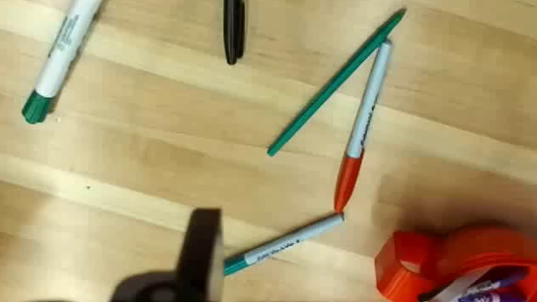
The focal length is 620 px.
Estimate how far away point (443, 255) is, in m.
0.463
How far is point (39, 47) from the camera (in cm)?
46.5
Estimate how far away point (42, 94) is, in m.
0.466
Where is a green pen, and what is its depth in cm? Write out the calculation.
Pixel: (382, 33)
Edge pixels: (267, 152), (406, 8)
Apparent span = √((406 - 267)² + (152 - 8)²) = 200 px
Real span ≈ 14.8 cm
Distance = focal length · real span / apparent span = 620 · 14.8 / 200 = 45.9 cm
